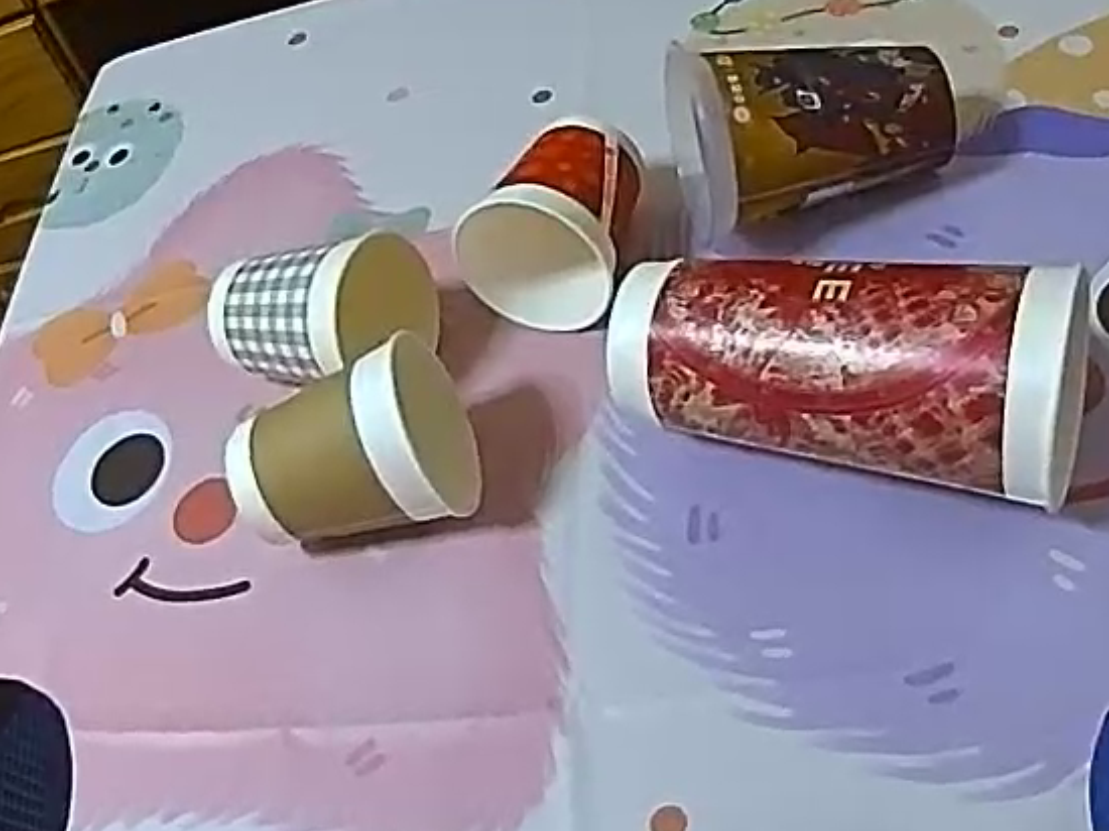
Q: To pick up the tan paper cup near <363, 450>, how wide is it across, in centimeters? Roughly is fine. Just the number.
A: 7
Q: Please tell me how long the tan paper cup near <363, 450> is. (Unit: centimeters) Roughly is fine. Just the number.
A: 10
Q: Could you tell me the width of the tall red patterned cup near <890, 368>, in centimeters? Roughly is fine. Just the number.
A: 8
